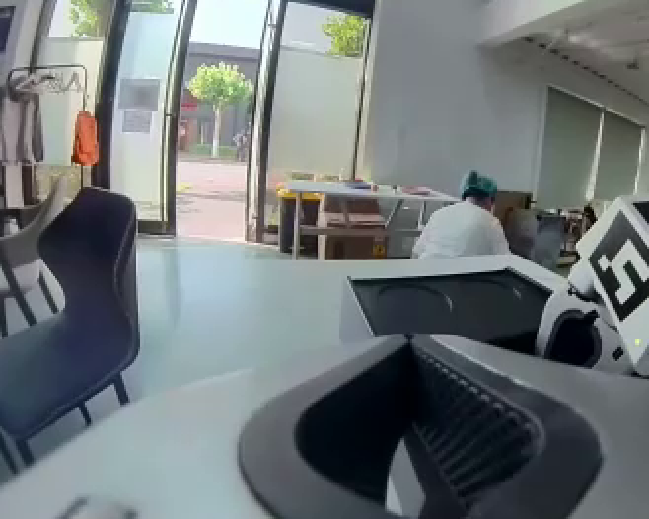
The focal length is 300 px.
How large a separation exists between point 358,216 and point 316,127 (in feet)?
3.707

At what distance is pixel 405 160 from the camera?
2.853 meters

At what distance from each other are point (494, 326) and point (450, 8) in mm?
3563

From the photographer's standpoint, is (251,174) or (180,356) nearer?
(180,356)

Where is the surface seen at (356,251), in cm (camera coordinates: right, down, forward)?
(23.5, -5.7, 229.6)

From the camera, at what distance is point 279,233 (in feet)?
9.715

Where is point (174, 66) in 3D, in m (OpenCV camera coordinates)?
(-1.531, -1.710, 2.459)

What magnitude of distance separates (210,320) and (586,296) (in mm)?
438

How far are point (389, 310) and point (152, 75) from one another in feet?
10.746

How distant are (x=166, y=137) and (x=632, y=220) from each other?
3290 mm

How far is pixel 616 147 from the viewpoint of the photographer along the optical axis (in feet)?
10.574

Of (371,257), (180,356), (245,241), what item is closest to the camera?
(180,356)

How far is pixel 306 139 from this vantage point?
114.57 inches

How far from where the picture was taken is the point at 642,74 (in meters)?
1.963

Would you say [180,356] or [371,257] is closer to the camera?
[180,356]

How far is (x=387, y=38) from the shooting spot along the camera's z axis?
7.843 ft

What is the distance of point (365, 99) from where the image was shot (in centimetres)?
265.9

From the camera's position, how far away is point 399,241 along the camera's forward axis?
2697 mm

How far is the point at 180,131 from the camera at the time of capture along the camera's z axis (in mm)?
2761

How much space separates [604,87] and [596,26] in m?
1.975

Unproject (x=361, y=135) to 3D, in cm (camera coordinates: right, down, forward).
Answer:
(33.5, -123.3, 279.7)

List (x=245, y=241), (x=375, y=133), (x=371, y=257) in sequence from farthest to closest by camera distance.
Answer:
(x=245, y=241), (x=375, y=133), (x=371, y=257)
